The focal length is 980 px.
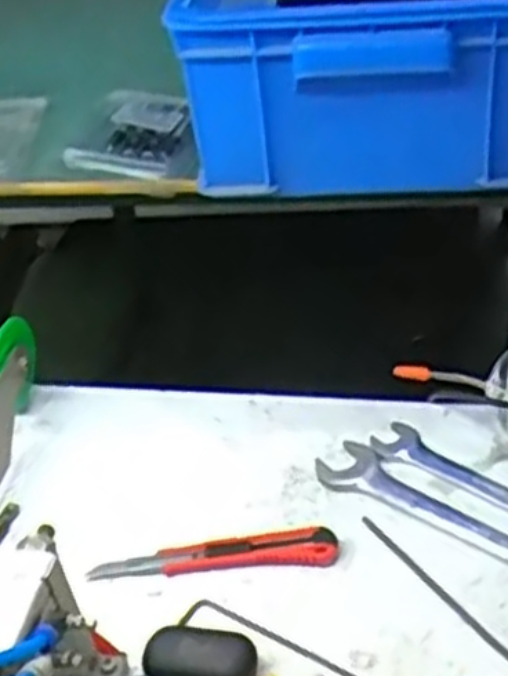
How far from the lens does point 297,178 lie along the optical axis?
0.66m

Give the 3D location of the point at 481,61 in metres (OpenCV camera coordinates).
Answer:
(0.137, -0.167, 0.591)

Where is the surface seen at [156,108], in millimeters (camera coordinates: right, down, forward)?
(-76, -180, 782)

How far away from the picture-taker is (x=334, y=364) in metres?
1.26

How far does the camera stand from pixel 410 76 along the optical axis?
597 mm

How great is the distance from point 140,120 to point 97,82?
156 millimetres

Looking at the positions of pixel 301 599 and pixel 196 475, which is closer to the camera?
pixel 301 599

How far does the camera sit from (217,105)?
636 mm

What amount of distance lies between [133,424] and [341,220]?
442mm

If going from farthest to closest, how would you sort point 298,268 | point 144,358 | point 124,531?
point 144,358 > point 298,268 > point 124,531

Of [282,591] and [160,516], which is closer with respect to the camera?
[282,591]

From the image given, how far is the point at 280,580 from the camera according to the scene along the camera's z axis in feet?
1.95

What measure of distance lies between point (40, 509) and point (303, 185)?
0.28 m

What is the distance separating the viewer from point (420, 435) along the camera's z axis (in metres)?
0.67

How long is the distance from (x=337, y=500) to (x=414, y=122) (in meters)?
0.25

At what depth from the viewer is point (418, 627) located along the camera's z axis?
0.56 metres

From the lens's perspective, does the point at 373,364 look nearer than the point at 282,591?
No

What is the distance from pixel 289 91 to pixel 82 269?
132.6 cm

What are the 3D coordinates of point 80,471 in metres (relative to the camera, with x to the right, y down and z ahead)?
(-0.122, 0.094, 0.690)

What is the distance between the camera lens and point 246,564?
606 mm

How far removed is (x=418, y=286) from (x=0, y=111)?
46.9cm

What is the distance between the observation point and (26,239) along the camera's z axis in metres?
2.04

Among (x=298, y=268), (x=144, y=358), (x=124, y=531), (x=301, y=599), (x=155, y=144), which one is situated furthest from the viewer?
(x=144, y=358)
